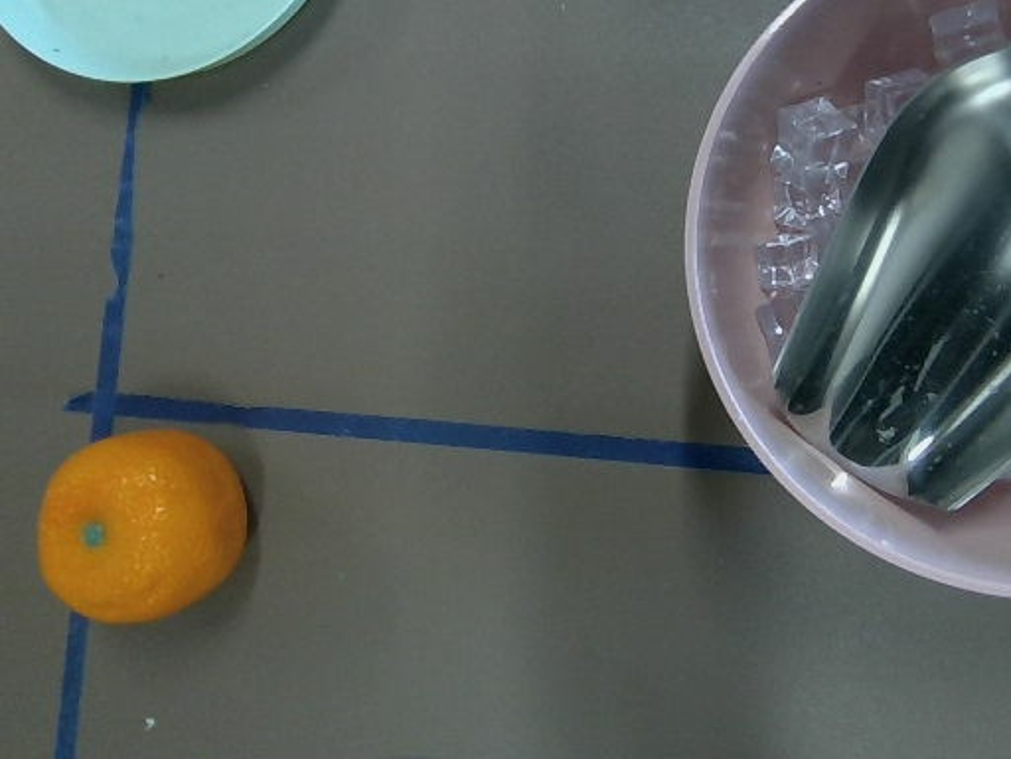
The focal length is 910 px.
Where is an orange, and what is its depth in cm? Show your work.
Position in the image: (143, 512)
Opposite edges: (142, 431), (142, 619)
Span in the image = 619 - 431 = 188 px
Real span ≈ 7.0 cm
Distance = focal length × real span / span in the image = 910 × 7.0 / 188 = 33.9 cm
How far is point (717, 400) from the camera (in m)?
0.365
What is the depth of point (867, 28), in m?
0.310
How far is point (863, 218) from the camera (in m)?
0.279
